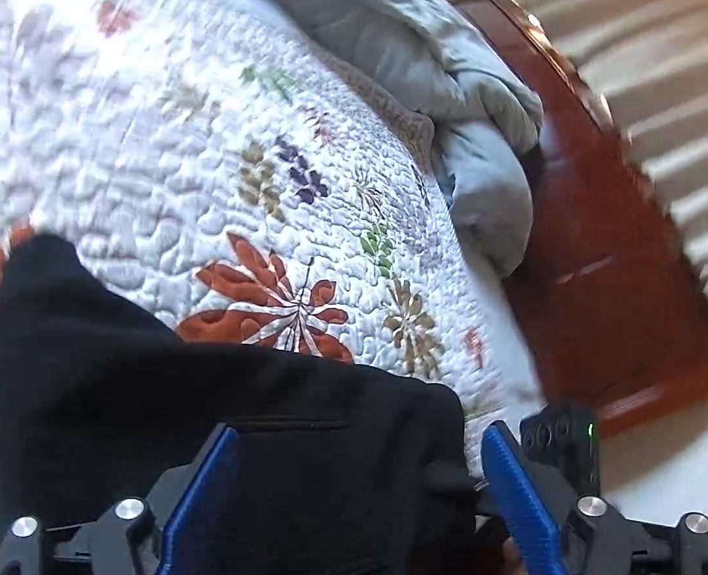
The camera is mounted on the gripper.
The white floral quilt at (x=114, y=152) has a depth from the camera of 25.6 cm.
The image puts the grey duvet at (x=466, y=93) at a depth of 77.0 cm.
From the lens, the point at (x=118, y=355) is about 14.2 cm away.
